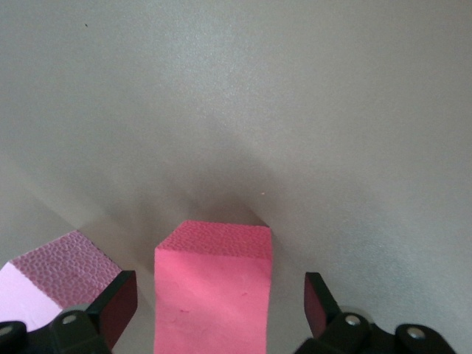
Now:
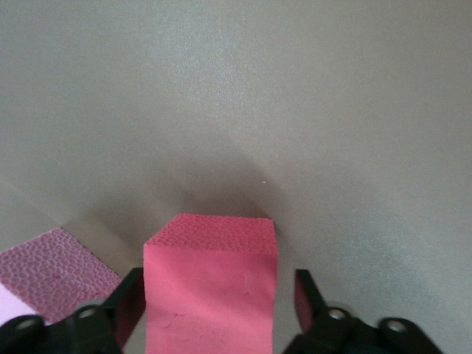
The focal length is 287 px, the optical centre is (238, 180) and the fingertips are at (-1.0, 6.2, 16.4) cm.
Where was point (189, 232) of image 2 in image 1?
[194, 238]
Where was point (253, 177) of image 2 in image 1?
[253, 188]
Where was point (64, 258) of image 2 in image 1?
[81, 258]
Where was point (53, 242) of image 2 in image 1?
[71, 244]
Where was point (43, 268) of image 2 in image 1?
[63, 267]
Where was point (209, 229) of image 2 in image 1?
[212, 236]
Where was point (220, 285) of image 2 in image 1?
[221, 286]
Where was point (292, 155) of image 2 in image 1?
[289, 169]
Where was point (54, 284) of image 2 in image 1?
[73, 281]
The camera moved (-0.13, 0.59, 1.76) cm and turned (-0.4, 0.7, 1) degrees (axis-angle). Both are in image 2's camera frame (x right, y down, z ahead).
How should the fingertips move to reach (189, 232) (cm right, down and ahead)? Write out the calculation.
In image 1: (194, 238)
Lens distortion: small
Corrected for the turn = (194, 238) rotated by (0.4, -0.7, -1) degrees = (191, 237)
Disparity in y = 237 - 232 = 5 px, too small to triangulate
Estimated depth ~ 14.7 cm
Right of the camera = (x - centre x) * depth / focal length = (189 - 238) * 14.7 / 287 = -2.5 cm
Down from the camera = (y - centre y) * depth / focal length = (232 - 180) * 14.7 / 287 = 2.7 cm
Offset = (right, down, depth) - fingertips = (-2.5, 2.7, 14.7) - (-1.0, 6.2, 16.4) = (-1.5, -3.5, -1.7) cm
Between the fingers? no
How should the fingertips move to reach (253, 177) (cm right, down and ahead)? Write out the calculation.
In image 1: (253, 188)
Lens distortion: small
Corrected for the turn = (253, 188) rotated by (0.4, -0.7, -1) degrees = (250, 186)
Disparity in y = 186 - 177 = 9 px, too small to triangulate
Estimated depth ~ 17.8 cm
Right of the camera = (x - centre x) * depth / focal length = (253 - 238) * 17.8 / 287 = 0.9 cm
Down from the camera = (y - centre y) * depth / focal length = (177 - 180) * 17.8 / 287 = -0.2 cm
Offset = (right, down, depth) - fingertips = (0.9, -0.2, 17.8) - (-1.0, 6.2, 16.4) = (1.9, -6.4, 1.4) cm
Between the fingers? no
